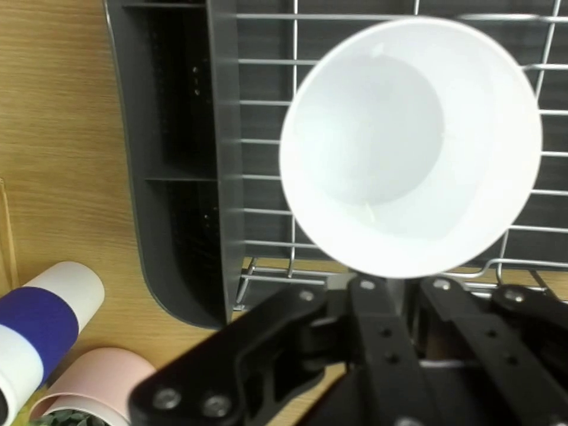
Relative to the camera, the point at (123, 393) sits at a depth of 463 mm.
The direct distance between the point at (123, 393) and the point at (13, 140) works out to 279 mm.
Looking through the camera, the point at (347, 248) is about 149 mm away.
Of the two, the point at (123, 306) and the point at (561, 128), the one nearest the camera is the point at (561, 128).
